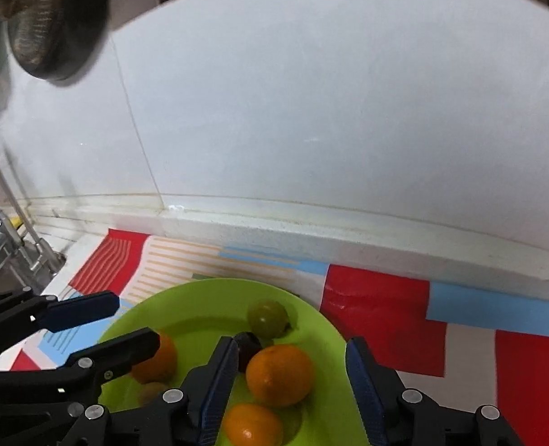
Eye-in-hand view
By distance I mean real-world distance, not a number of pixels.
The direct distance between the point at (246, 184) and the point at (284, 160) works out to 4.5 centimeters.
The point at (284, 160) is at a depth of 20.9 centimeters.
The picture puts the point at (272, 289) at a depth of 20.7 centimeters.
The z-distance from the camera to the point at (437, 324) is 17.6 centimeters.
